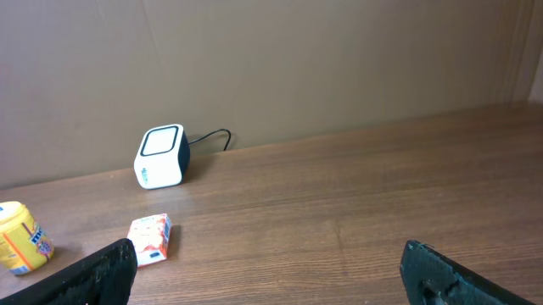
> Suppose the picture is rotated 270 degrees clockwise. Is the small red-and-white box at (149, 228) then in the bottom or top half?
Bottom
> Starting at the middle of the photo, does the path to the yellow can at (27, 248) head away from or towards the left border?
Towards
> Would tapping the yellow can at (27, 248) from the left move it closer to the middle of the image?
Yes
